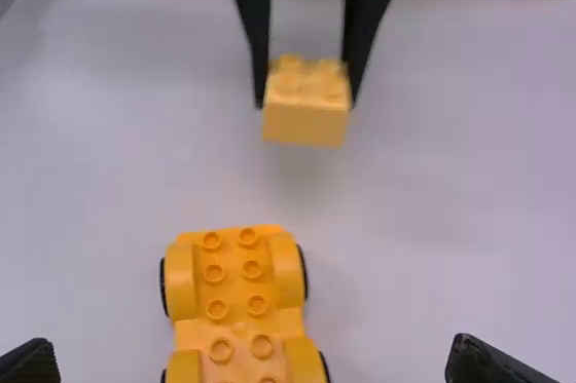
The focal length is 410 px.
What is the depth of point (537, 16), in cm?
31.9
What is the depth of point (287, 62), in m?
0.159
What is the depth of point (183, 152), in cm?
23.8
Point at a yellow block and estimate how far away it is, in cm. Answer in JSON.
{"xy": [307, 107], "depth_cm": 14.5}
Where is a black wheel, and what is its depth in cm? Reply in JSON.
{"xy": [163, 377], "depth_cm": 14.9}
